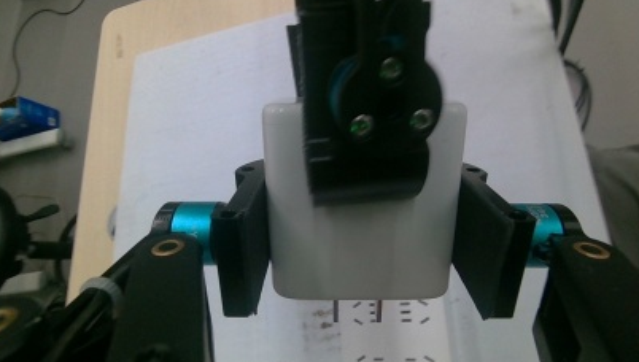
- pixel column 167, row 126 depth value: 439 mm
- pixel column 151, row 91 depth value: 461 mm
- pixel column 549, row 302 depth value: 70 mm
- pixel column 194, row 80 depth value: 442 mm
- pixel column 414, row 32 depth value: 65 mm
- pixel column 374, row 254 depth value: 89 mm
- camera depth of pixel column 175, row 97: 445 mm
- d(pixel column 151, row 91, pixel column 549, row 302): 497 mm
